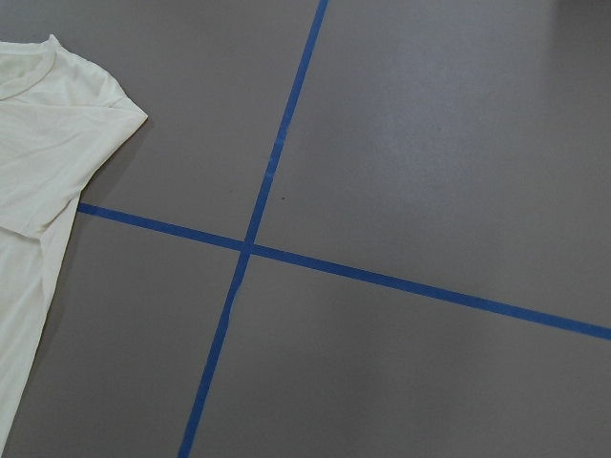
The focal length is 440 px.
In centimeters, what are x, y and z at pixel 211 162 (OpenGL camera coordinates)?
(-9.9, 6.7, -45.7)

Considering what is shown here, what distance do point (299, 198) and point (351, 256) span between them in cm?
7.8

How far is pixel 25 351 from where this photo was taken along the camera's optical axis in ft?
1.36

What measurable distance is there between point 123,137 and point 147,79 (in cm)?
7.5

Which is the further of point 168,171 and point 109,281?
point 168,171

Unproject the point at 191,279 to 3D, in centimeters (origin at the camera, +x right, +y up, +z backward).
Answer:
(-11.1, -5.0, -42.5)

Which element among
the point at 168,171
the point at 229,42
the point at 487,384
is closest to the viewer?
the point at 487,384

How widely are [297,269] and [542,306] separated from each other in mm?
223

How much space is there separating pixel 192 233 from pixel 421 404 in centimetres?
26.4

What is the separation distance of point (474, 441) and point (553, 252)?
0.18 meters

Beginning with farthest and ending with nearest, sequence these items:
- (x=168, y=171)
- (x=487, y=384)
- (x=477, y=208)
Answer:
(x=168, y=171), (x=477, y=208), (x=487, y=384)

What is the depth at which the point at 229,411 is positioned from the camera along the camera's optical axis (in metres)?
0.39

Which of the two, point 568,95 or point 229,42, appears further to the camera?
point 229,42

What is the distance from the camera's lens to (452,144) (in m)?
0.44

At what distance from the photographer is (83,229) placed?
0.45 metres

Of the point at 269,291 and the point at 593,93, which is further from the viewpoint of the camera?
the point at 593,93

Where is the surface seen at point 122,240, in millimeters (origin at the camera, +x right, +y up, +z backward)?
(-184, -13, -440)

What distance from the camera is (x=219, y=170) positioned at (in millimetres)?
454

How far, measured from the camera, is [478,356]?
387mm

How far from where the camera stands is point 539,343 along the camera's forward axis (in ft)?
1.27

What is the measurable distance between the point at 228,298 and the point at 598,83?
430 millimetres

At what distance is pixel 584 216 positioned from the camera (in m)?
0.41

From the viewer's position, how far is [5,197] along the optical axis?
46.0 centimetres
